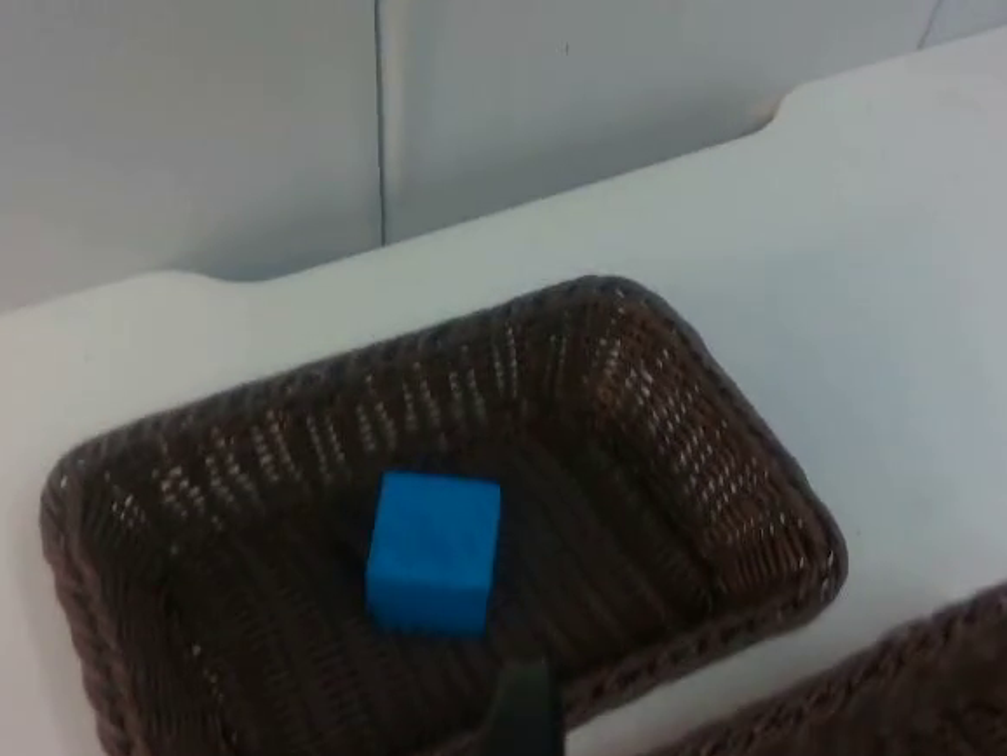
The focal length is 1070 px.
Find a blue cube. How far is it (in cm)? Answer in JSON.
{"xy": [429, 570], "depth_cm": 41.8}
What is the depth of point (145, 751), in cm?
36.9
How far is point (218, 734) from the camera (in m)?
0.426
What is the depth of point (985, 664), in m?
0.450
